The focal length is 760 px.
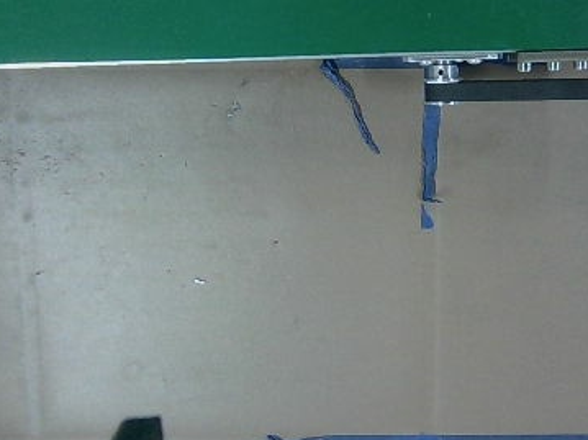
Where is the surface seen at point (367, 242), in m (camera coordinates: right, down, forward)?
(0.045, 0.014, 0.462)

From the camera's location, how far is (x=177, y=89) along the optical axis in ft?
1.478

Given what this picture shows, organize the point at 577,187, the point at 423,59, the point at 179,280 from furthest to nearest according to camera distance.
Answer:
the point at 179,280 → the point at 577,187 → the point at 423,59

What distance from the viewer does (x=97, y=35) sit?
1.235 feet

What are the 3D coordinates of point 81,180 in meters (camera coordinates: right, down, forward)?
(-0.128, -0.024, 0.466)

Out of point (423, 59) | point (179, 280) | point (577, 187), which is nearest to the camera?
point (423, 59)

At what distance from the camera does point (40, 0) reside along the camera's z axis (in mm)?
376

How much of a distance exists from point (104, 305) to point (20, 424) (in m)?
0.097

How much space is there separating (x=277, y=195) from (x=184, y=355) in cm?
11.7

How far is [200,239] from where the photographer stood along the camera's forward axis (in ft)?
1.539

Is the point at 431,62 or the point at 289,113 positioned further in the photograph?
the point at 289,113

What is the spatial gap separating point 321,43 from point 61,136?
182mm

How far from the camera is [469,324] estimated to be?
469 mm

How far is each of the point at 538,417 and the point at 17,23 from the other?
1.236 feet

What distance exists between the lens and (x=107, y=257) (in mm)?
476

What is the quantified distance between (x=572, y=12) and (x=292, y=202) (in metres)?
0.193

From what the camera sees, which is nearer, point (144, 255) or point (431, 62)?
point (431, 62)

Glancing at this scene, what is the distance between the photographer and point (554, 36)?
36.0 centimetres

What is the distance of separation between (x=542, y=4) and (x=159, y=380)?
1.042 ft

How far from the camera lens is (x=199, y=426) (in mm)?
495

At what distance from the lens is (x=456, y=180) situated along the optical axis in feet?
1.478

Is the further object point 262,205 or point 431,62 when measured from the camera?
point 262,205

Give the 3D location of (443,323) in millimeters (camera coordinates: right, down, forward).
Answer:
(91, 63, 470)
